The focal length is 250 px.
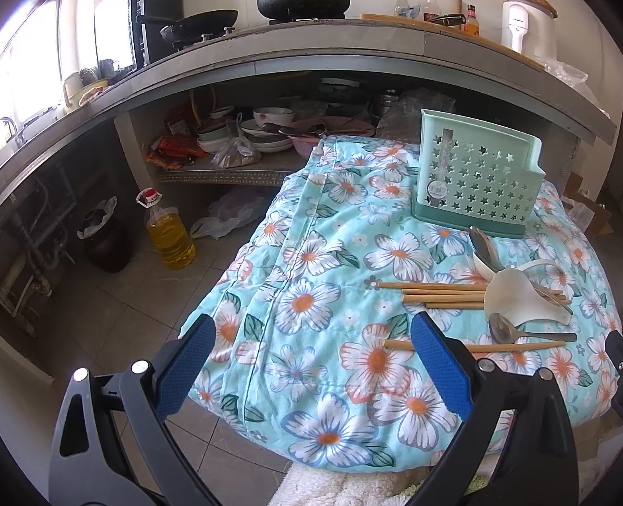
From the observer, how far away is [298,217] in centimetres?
31.1

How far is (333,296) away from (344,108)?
0.810 m

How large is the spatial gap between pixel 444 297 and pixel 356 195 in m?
0.191

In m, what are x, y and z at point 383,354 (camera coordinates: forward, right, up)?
(0.188, 0.061, -0.086)

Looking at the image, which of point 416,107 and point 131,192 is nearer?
point 416,107

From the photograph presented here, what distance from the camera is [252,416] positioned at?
0.542ft

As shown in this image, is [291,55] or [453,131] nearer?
[453,131]

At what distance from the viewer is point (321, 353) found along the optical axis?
193 millimetres

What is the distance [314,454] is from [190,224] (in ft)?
3.699

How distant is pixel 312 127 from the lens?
745mm

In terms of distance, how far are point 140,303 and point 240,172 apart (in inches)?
27.02

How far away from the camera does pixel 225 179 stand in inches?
30.01

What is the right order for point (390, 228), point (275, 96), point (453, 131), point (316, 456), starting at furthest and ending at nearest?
1. point (275, 96)
2. point (390, 228)
3. point (453, 131)
4. point (316, 456)

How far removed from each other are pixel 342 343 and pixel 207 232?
0.995 metres

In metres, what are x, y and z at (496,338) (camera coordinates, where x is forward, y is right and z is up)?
(0.173, 0.176, -0.083)

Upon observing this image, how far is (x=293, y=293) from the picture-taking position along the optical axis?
237 mm

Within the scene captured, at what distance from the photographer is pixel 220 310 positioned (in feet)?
0.740

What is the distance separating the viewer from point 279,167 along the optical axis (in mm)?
708

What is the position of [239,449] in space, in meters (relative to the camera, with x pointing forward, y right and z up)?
(0.503, -0.205, -0.557)

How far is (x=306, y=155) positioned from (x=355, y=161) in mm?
317

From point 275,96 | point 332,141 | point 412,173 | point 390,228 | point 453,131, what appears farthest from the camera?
point 275,96

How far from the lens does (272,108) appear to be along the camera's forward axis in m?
0.789

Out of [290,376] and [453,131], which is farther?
[453,131]
